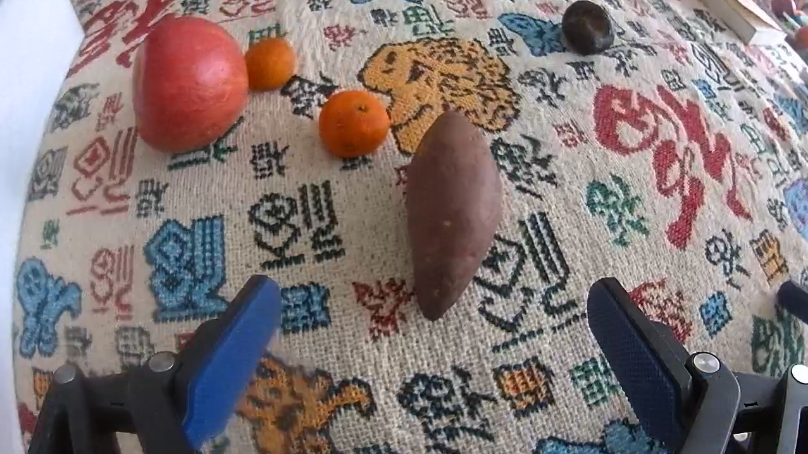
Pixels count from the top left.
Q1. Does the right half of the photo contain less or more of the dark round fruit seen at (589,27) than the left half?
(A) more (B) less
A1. A

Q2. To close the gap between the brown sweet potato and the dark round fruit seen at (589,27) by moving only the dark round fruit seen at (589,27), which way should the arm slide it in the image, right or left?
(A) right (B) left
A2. B

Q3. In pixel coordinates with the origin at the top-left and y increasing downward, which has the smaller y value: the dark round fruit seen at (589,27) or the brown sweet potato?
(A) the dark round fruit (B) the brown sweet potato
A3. A

